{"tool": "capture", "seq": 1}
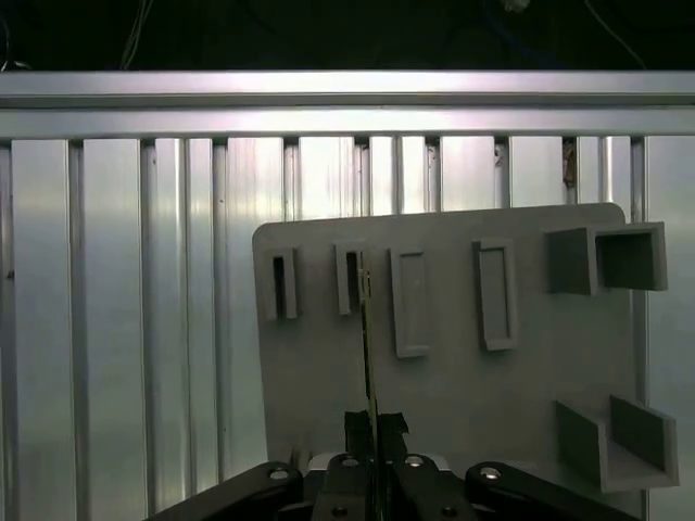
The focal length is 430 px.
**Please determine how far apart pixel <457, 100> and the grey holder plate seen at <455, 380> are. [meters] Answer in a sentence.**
Pixel <457, 100> and the grey holder plate seen at <455, 380> sit about 0.158 m from each other.

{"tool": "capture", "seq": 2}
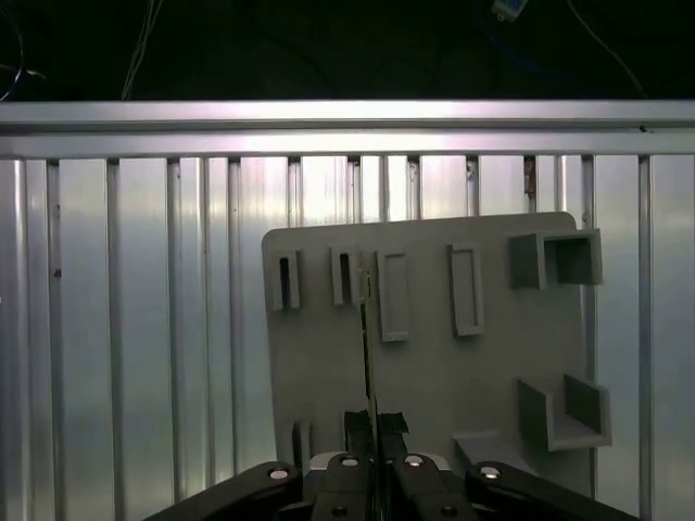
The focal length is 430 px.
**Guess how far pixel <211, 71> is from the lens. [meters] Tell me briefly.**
The distance from the camera to pixel <211, 71> is 1.093 m.

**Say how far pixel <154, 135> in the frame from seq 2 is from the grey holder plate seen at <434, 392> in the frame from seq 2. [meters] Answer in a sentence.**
The distance of pixel <154, 135> in the frame from seq 2 from the grey holder plate seen at <434, 392> in the frame from seq 2 is about 0.250 m.

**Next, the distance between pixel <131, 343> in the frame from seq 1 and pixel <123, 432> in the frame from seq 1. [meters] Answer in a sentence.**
The 3D distance between pixel <131, 343> in the frame from seq 1 and pixel <123, 432> in the frame from seq 1 comes to 0.050 m.

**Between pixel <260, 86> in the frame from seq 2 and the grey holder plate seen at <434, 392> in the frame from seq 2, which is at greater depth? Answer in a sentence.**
Between the grey holder plate seen at <434, 392> in the frame from seq 2 and pixel <260, 86> in the frame from seq 2, the one that lies farther from the camera is pixel <260, 86> in the frame from seq 2.

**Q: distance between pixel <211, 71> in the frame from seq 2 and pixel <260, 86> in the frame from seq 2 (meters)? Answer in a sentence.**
Pixel <260, 86> in the frame from seq 2 lies at a distance from pixel <211, 71> in the frame from seq 2 of about 0.133 m.

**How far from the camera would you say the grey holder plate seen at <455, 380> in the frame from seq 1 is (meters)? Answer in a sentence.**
Looking through the camera, the grey holder plate seen at <455, 380> in the frame from seq 1 is about 0.235 m away.

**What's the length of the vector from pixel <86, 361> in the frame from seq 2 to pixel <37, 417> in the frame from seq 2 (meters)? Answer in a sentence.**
The real-world distance between pixel <86, 361> in the frame from seq 2 and pixel <37, 417> in the frame from seq 2 is approximately 0.049 m.

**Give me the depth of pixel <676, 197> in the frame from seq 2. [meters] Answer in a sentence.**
Relative to the camera, pixel <676, 197> in the frame from seq 2 sits at a depth of 0.293 m.

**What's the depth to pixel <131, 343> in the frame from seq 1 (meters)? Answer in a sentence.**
The z-distance from the camera to pixel <131, 343> in the frame from seq 1 is 0.238 m.

